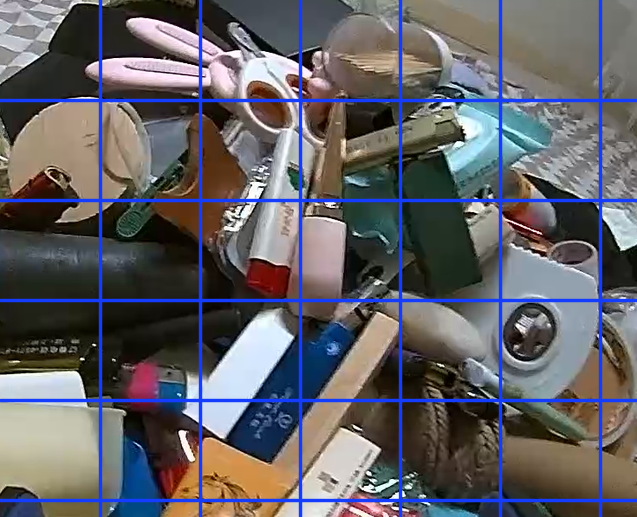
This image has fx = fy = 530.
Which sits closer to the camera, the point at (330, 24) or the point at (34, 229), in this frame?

The point at (34, 229).

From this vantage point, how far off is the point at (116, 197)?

22.4 centimeters.

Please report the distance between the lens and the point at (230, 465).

17.5 centimeters.

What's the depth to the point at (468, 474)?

21.4 centimeters.

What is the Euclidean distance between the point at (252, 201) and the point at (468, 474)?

15.3 centimeters.

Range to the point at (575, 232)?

47.5 centimeters.

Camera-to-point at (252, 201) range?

23.2 centimeters.

